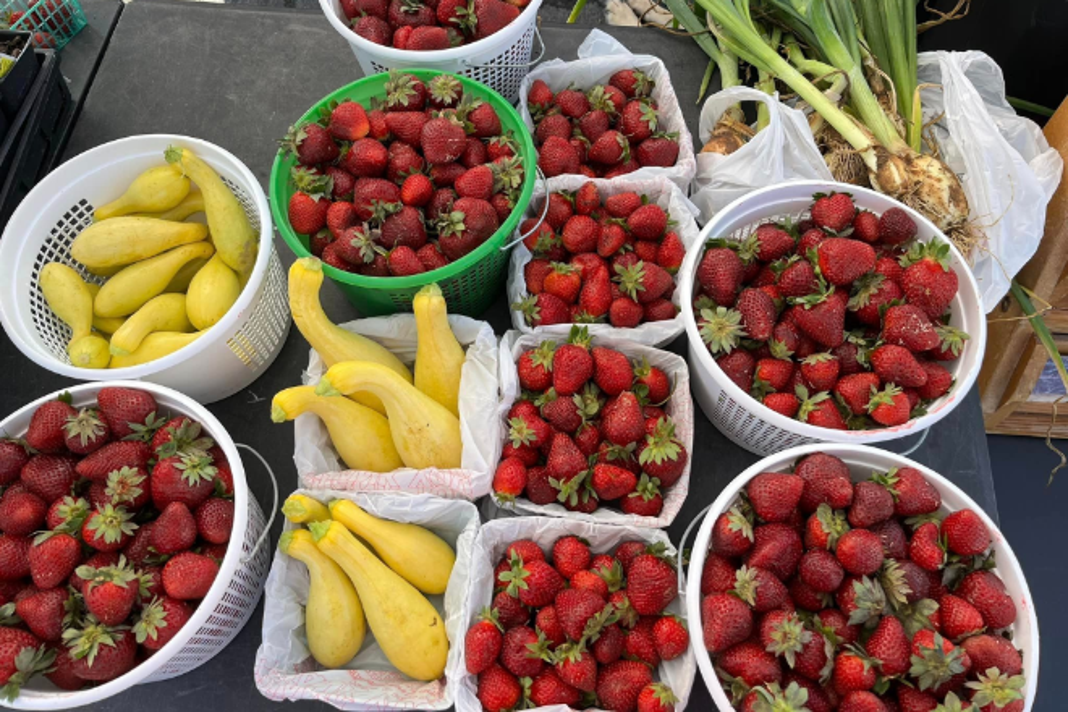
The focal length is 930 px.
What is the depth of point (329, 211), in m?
0.86
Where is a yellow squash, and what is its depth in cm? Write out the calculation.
Pixel: (389, 606)
Edge pixels: (324, 521), (440, 675)
Apparent size = sqrt((440 - 324)^2 + (675 - 521)^2) = 193 px
Real size: about 15.8 cm
Distance from the camera = focal length * real size / apparent size = 930 * 15.8 / 193 = 76.1 cm
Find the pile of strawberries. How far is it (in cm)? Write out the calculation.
Pixel: (834, 316)
Edge pixels: (701, 290), (963, 342)
Apparent size = sqrt((963 - 701)^2 + (342 - 290)^2) = 267 px
Real size: about 24.0 cm
Distance from the camera = focal length * real size / apparent size = 930 * 24.0 / 267 = 83.6 cm
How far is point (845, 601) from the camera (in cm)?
71.4
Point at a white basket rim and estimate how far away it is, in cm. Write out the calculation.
Pixel: (803, 426)
Edge pixels: (680, 271), (971, 384)
Apparent size = sqrt((971 - 680)^2 + (384 - 271)^2) = 312 px
Real size: about 26.9 cm
Distance from the camera = focal length * real size / apparent size = 930 * 26.9 / 312 = 80.2 cm
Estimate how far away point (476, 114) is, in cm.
88.7
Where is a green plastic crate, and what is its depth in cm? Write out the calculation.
Pixel: (452, 277)
Edge pixels: (274, 164), (507, 254)
Apparent size = sqrt((507 - 274)^2 + (254 - 164)^2) = 250 px
Real size: about 23.8 cm
Distance from the camera = focal length * real size / apparent size = 930 * 23.8 / 250 = 88.5 cm
